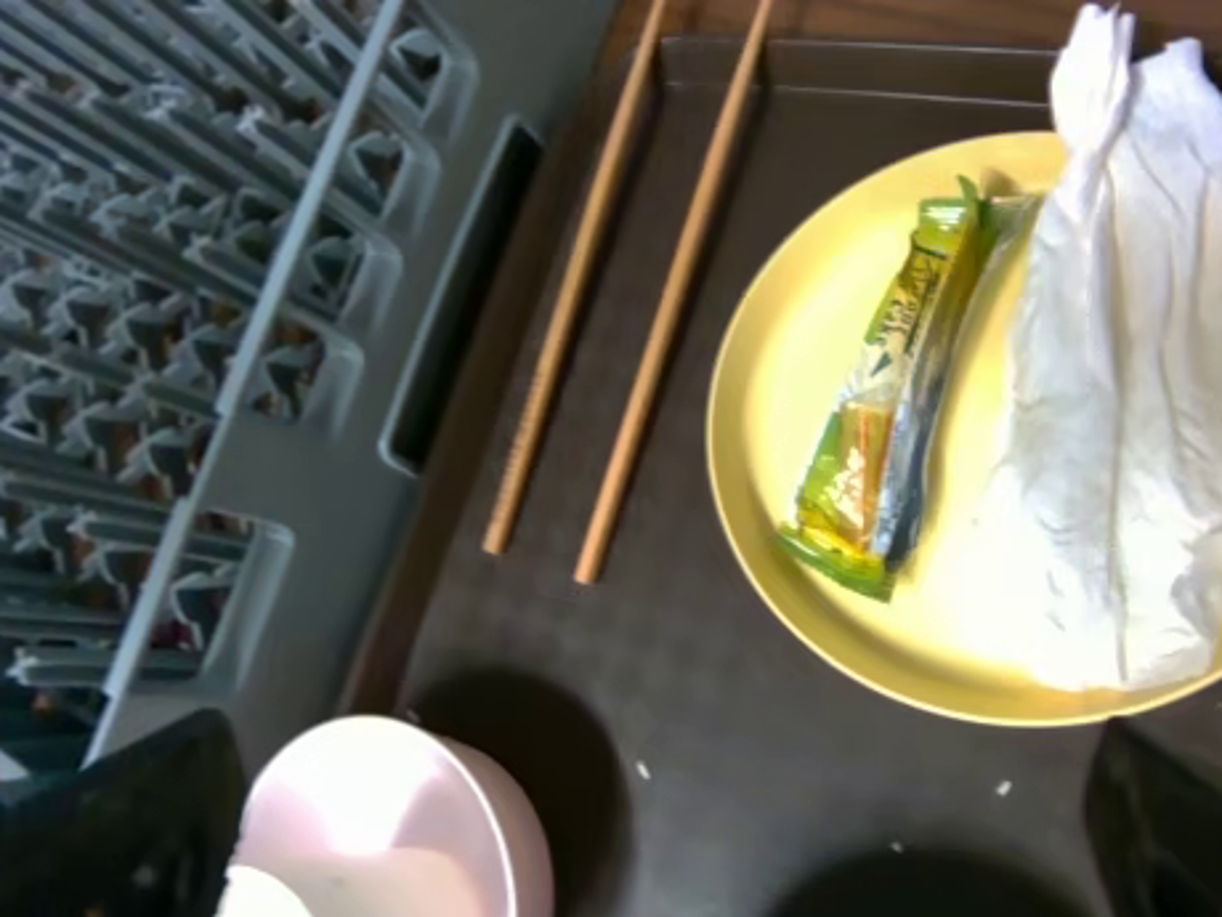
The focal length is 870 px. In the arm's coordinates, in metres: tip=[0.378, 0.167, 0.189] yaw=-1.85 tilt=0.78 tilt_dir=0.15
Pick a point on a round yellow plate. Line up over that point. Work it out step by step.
Round yellow plate: pixel (941, 631)
Going straight down, the gripper lands at: (891, 741)
Error right in the image ≈ 0.018 m
Error up in the image ≈ 0.033 m
Image right, in the arm's axes = (cos(yaw), sin(yaw)) = (cos(-1.85), sin(-1.85)) = (-0.276, -0.961)
Image up, in the arm's axes = (-sin(yaw), cos(yaw)) = (0.961, -0.276)
Move = error right * image right + error up * image up = 0.018 * (-0.276, -0.961) + 0.033 * (0.961, -0.276) = (0.027, -0.026) m
Goal = tip + move = (0.378, 0.167) + (0.027, -0.026) = (0.405, 0.141) m
Length of the move = sqrt(0.027^2 + (-0.026)^2) = 0.037 m
Already lined up (within 0.02 m)? 0.037 >= 0.02, so no
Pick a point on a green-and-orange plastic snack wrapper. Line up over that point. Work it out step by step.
Green-and-orange plastic snack wrapper: pixel (899, 400)
Going straight down, the gripper lands at: (891, 741)
Error right in the image ≈ 0.011 m
Error up in the image ≈ 0.103 m
Image right, in the arm's axes = (cos(yaw), sin(yaw)) = (cos(-1.85), sin(-1.85)) = (-0.276, -0.961)
Image up, in the arm's axes = (-sin(yaw), cos(yaw)) = (0.961, -0.276)
Move = error right * image right + error up * image up = 0.011 * (-0.276, -0.961) + 0.103 * (0.961, -0.276) = (0.096, -0.039) m
Goal = tip + move = (0.378, 0.167) + (0.096, -0.039) = (0.474, 0.128) m
Length of the move = sqrt(0.096^2 + (-0.039)^2) = 0.104 m
Already lined up (within 0.02 m)? 0.104 >= 0.02, so no
